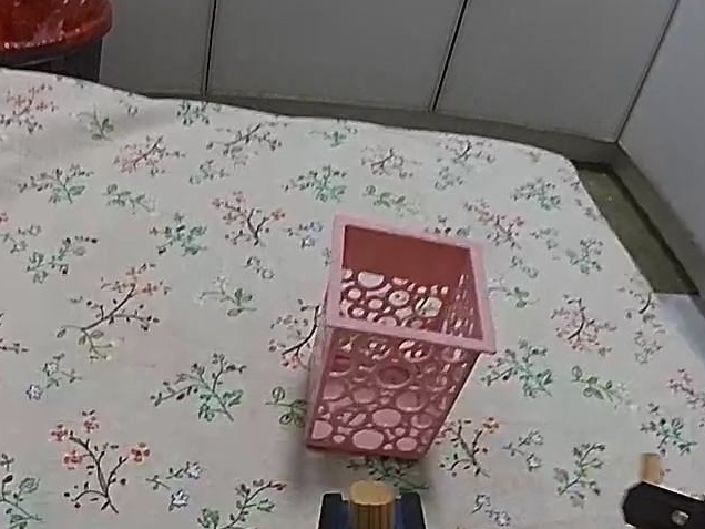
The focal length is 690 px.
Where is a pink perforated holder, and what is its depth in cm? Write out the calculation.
Position in the image: (406, 301)
Edges: (387, 456), (422, 233)
Size in pixels = √((422 - 387)² + (456 - 233)²) = 226 px
Real size ≈ 11.7 cm
Distance = focal length · real size / size in pixels = 690 · 11.7 / 226 = 35.7 cm
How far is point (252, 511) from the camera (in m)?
0.33
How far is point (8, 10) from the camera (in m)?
0.76
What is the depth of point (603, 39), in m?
1.08
